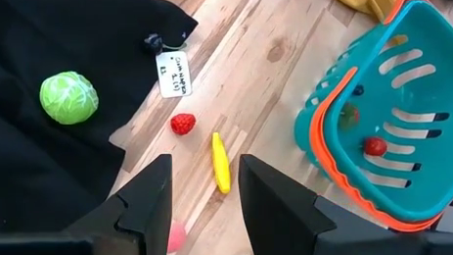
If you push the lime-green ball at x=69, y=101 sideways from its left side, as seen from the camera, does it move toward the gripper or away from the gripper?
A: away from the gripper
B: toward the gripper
B
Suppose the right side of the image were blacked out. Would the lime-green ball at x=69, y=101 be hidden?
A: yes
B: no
B
